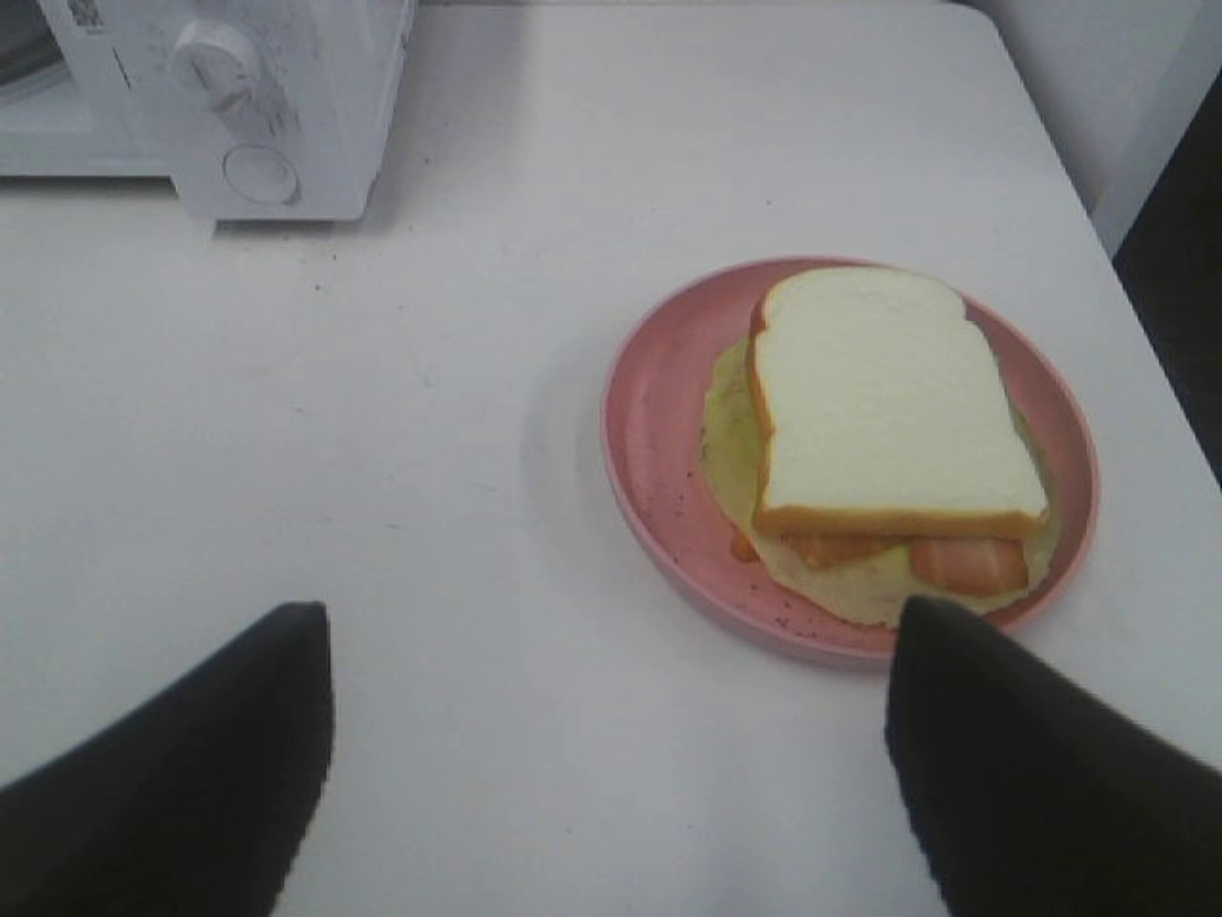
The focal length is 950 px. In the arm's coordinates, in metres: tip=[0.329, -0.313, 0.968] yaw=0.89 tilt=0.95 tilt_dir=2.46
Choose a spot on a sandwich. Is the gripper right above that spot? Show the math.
Sandwich: pixel (886, 411)
Spot straight below the gripper: (591, 912)
Error right in the picture ≈ 0.118 m
Error up in the picture ≈ 0.175 m
Picture right, in the arm's axes = (cos(yaw), sin(yaw)) = (cos(0.89), sin(0.89)) = (0.629, 0.777)
Picture up, in the arm's axes = (-sin(yaw), cos(yaw)) = (-0.777, 0.629)
Move = error right × picture right + error up × picture up = 0.118 × (0.629, 0.777) + 0.175 × (-0.777, 0.629) = (-0.062, 0.202) m
Goal = tip + move = (0.329, -0.313) + (-0.062, 0.202) = (0.267, -0.111) m
Length of the move = √((-0.062)² + 0.202²) = 0.211 m
Lined up (within 0.02 m)? 0.211 ≥ 0.02, so no
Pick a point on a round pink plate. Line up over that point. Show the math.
Round pink plate: pixel (655, 488)
Spot straight below the gripper: (591, 912)
Error right in the picture ≈ 0.027 m
Error up in the picture ≈ 0.166 m
Picture right, in the arm's axes = (cos(yaw), sin(yaw)) = (cos(0.89), sin(0.89)) = (0.629, 0.777)
Picture up, in the arm's axes = (-sin(yaw), cos(yaw)) = (-0.777, 0.629)
Move = error right × picture right + error up × picture up = 0.027 × (0.629, 0.777) + 0.166 × (-0.777, 0.629) = (-0.112, 0.125) m
Goal = tip + move = (0.329, -0.313) + (-0.112, 0.125) = (0.217, -0.188) m
Length of the move = √((-0.112)² + 0.125²) = 0.168 m
Lined up before the move (within 0.02 m)? 0.168 ≥ 0.02, so no
